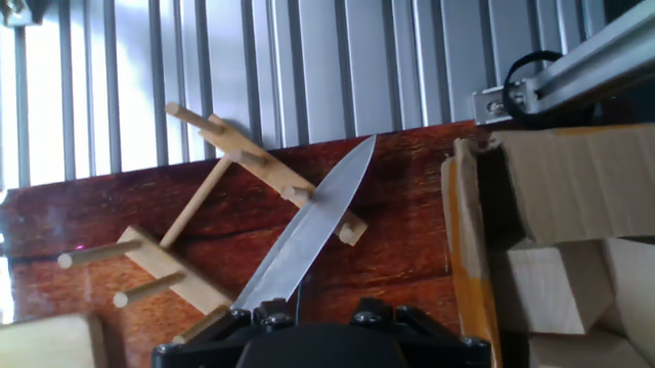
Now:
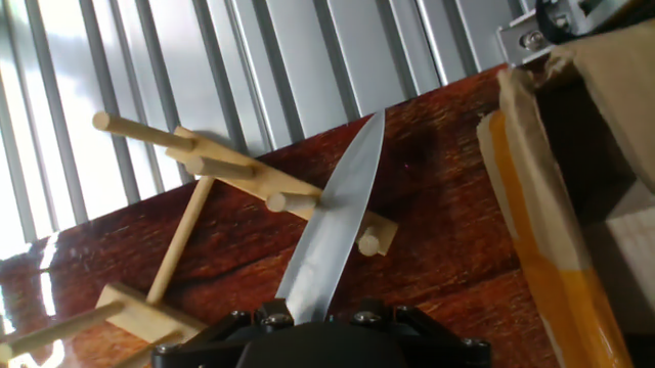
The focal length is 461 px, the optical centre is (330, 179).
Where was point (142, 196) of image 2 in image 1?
[170, 161]
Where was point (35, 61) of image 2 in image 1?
[100, 32]
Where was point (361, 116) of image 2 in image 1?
[357, 135]
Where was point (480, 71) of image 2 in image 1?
[453, 121]
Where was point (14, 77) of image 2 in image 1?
[80, 40]
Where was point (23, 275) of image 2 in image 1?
[57, 205]
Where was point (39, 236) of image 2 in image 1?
[77, 176]
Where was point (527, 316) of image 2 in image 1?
[449, 312]
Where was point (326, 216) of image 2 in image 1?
[314, 207]
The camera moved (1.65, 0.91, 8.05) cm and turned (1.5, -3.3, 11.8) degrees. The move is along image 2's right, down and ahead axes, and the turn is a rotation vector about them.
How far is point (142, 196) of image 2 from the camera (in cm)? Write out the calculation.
Match in image 1: (170, 161)
Lens distortion: small
With the camera's turn undone = (170, 161) rotated by (-1.5, 3.3, -11.8) degrees = (200, 203)
Parallax in x = 200 − 142 = 58 px
Pixels from centre = 200 − 330 = -130 px
Depth = (focal length × move right − pixels from centre × move ahead) / parallax = (461 × 1.65 − (-130) × 8.05) / 58 = (760.65 − (-1046.5)) / 58 = 1807.15 / 58 = 31.2 cm
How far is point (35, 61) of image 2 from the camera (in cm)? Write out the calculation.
Match in image 1: (100, 32)
Lens distortion: small
With the camera's turn undone = (100, 32) rotated by (-1.5, 3.3, -11.8) degrees = (111, 95)
Parallax in x = 111 − 35 = 76 px
Pixels from centre = 111 − 330 = -219 px
Depth = (focal length × move right − pixels from centre × move ahead) / parallax = (461 × 1.65 − (-219) × 8.05) / 76 = (760.65 − (-1762.95)) / 76 = 2523.6 / 76 = 33.2 cm
